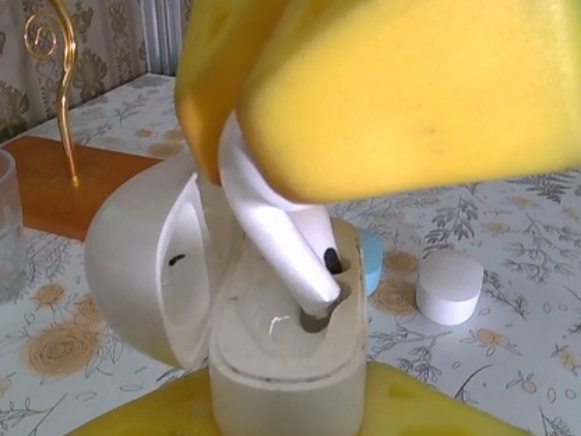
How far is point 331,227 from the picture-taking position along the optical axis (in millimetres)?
91

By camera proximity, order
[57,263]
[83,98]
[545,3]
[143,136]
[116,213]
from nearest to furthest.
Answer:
[545,3], [116,213], [57,263], [143,136], [83,98]

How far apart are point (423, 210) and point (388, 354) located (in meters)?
0.18

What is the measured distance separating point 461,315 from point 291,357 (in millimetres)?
316

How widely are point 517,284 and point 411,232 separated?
9.3 centimetres

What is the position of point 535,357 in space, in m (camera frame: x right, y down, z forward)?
(0.152, 0.086, 0.340)

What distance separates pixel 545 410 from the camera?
1.006ft

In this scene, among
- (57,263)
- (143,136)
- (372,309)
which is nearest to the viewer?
(372,309)

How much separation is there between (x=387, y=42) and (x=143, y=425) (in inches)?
2.15

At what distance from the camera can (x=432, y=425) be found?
0.226 feet

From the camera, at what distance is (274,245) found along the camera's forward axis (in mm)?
67

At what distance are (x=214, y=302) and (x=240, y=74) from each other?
3.1cm

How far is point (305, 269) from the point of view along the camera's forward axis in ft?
0.23

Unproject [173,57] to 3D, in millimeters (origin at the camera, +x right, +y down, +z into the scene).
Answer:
(-180, -246, 826)

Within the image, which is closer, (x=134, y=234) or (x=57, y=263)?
(x=134, y=234)

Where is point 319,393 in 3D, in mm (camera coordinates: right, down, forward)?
(3, 20, 62)

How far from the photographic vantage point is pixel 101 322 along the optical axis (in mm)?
356

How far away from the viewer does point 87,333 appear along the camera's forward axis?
1.139 feet

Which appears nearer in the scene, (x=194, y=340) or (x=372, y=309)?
(x=194, y=340)

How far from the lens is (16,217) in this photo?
35.6cm

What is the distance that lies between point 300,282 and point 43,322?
33.3 cm

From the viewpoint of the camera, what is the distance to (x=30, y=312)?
1.188 feet

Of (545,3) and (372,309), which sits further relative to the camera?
(372,309)
